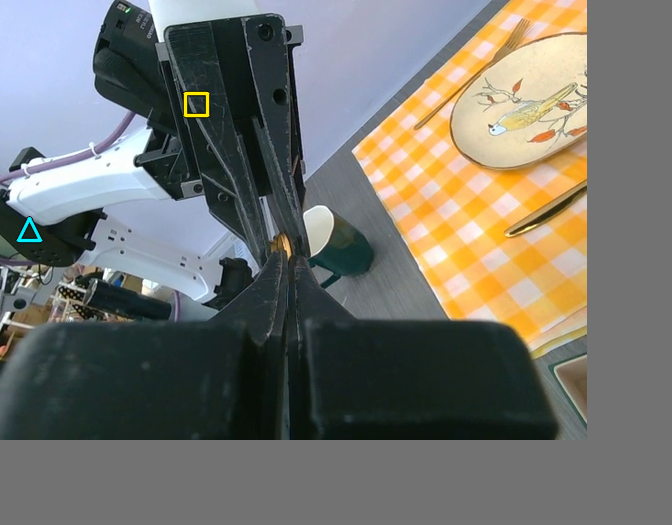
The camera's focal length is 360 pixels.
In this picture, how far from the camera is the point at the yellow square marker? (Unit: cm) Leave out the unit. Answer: 17.1
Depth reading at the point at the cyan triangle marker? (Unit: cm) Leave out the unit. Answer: 39.7
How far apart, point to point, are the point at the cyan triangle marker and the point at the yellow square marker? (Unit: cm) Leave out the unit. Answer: 34.3
